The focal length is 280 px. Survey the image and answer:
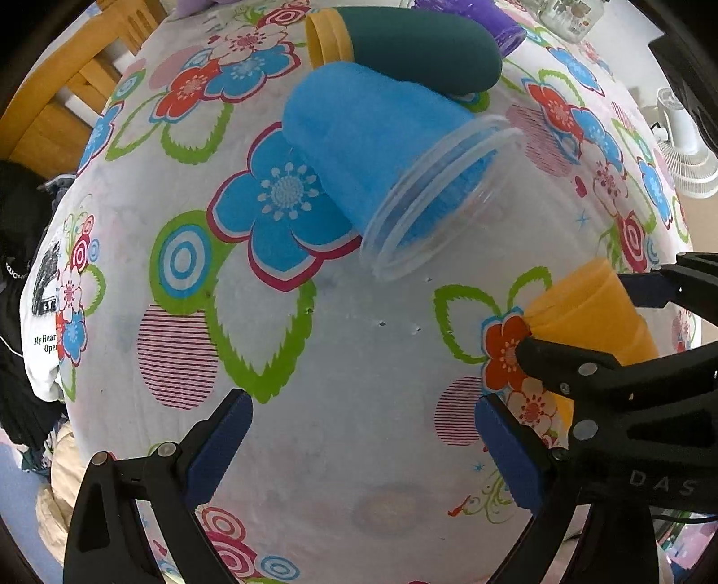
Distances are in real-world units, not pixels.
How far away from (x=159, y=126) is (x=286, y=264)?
0.16 meters

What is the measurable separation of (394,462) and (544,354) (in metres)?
0.09

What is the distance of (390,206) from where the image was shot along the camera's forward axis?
0.219 feet

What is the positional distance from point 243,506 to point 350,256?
154mm

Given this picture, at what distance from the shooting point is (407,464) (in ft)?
0.41

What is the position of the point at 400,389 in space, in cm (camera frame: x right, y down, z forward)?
(1.8, 3.6, 12.7)

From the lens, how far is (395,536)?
12.4 cm

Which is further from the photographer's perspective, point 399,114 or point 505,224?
point 505,224

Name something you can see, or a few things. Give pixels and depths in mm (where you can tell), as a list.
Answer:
- wooden chair (54, 136)
- white fan (686, 152)
- blue cup (382, 157): 70 mm

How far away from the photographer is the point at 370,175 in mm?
74

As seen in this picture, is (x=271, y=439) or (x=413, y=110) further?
(x=271, y=439)

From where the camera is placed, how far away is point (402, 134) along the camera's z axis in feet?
0.22

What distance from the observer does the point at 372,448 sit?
0.12 m

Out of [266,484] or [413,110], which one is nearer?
[413,110]

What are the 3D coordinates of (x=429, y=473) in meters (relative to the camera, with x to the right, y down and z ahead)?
(0.036, 0.085, 0.126)

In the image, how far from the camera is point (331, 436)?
0.12 meters

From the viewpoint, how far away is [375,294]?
128 millimetres

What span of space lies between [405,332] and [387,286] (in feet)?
0.07
